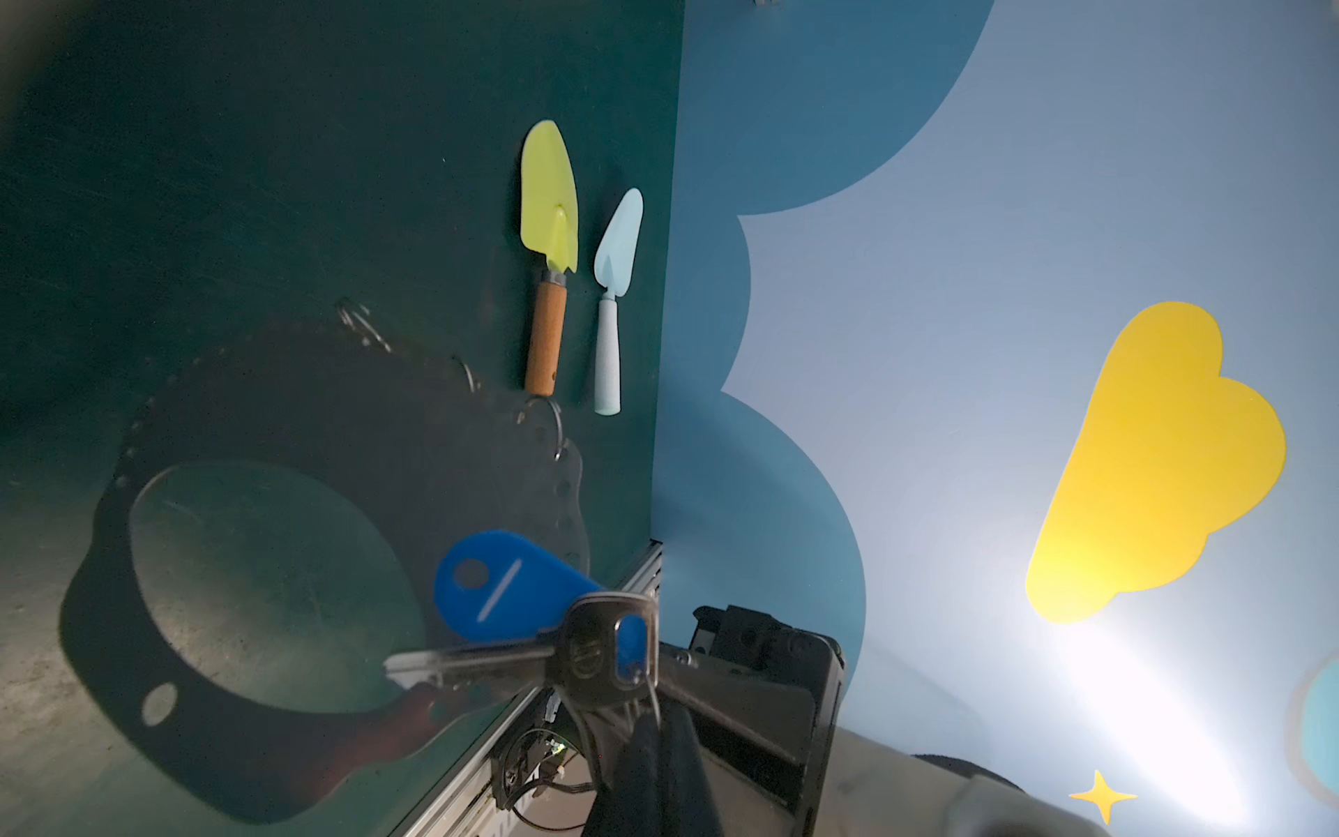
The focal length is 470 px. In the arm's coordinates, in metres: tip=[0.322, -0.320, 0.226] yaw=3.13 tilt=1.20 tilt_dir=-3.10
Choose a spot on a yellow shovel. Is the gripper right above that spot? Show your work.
Yellow shovel: pixel (546, 167)
Where the gripper would land: (87, 530)
Gap right in the image ≈ 0.278 m
Gap up in the image ≈ 0.132 m
Image right, in the arm's axes = (cos(yaw), sin(yaw)) = (cos(3.13), sin(3.13)) = (-1.000, 0.012)
Image up, in the arm's axes = (-sin(yaw), cos(yaw)) = (-0.012, -1.000)
Move = gap right * image right + gap up * image up = 0.278 * (-1.000, 0.012) + 0.132 * (-0.012, -1.000) = (-0.280, -0.129) m
Target = tip + move = (0.322, -0.320) + (-0.280, -0.129) = (0.042, -0.449) m
Distance to move = sqrt((-0.280)^2 + (-0.129)^2) = 0.308 m
Lined up (within 0.02 m)? 0.308 >= 0.02, so no
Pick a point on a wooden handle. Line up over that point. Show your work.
Wooden handle: pixel (551, 300)
Where the gripper would land: (87, 530)
Gap right in the image ≈ 0.253 m
Gap up in the image ≈ 0.047 m
Image right, in the arm's axes = (cos(yaw), sin(yaw)) = (cos(3.13), sin(3.13)) = (-1.000, 0.012)
Image up, in the arm's axes = (-sin(yaw), cos(yaw)) = (-0.012, -1.000)
Move = gap right * image right + gap up * image up = 0.253 * (-1.000, 0.012) + 0.047 * (-0.012, -1.000) = (-0.254, -0.044) m
Target = tip + move = (0.322, -0.320) + (-0.254, -0.044) = (0.068, -0.364) m
Distance to move = sqrt((-0.254)^2 + (-0.044)^2) = 0.258 m
Already lined up (within 0.02 m)? 0.258 >= 0.02, so no
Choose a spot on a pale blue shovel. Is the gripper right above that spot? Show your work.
Pale blue shovel: pixel (616, 251)
Where the gripper would land: (87, 530)
Gap right in the image ≈ 0.373 m
Gap up in the image ≈ 0.077 m
Image right, in the arm's axes = (cos(yaw), sin(yaw)) = (cos(3.13), sin(3.13)) = (-1.000, 0.012)
Image up, in the arm's axes = (-sin(yaw), cos(yaw)) = (-0.012, -1.000)
Move = gap right * image right + gap up * image up = 0.373 * (-1.000, 0.012) + 0.077 * (-0.012, -1.000) = (-0.374, -0.073) m
Target = tip + move = (0.322, -0.320) + (-0.374, -0.073) = (-0.052, -0.393) m
Distance to move = sqrt((-0.374)^2 + (-0.073)^2) = 0.381 m
Lined up (within 0.02 m)? 0.381 >= 0.02, so no
